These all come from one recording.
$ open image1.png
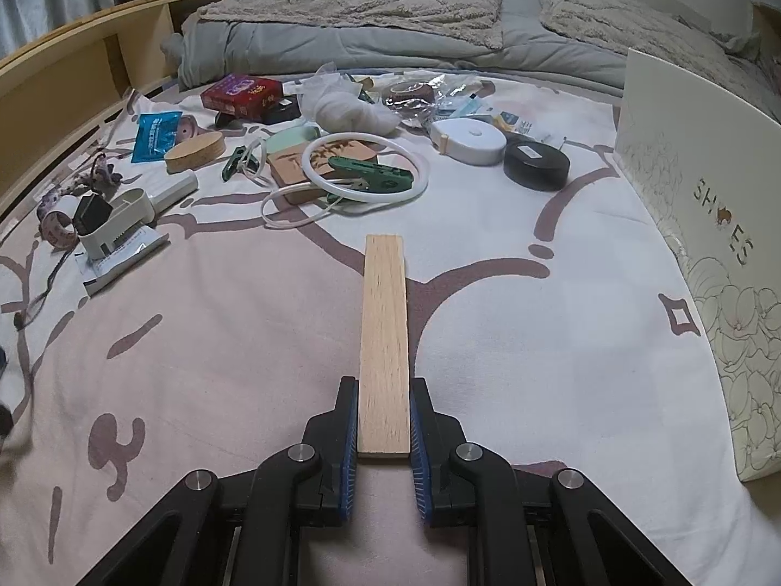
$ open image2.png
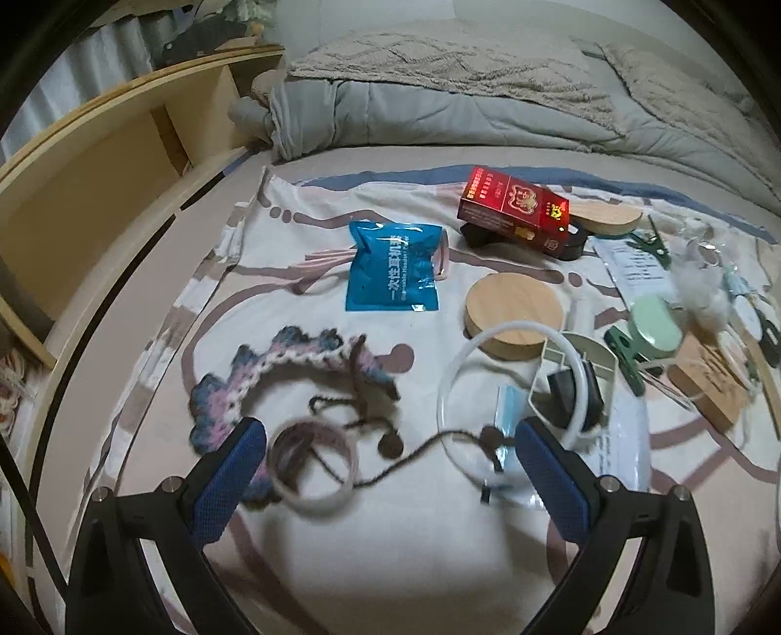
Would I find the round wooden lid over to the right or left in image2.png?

right

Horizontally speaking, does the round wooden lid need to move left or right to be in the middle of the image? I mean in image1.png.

right

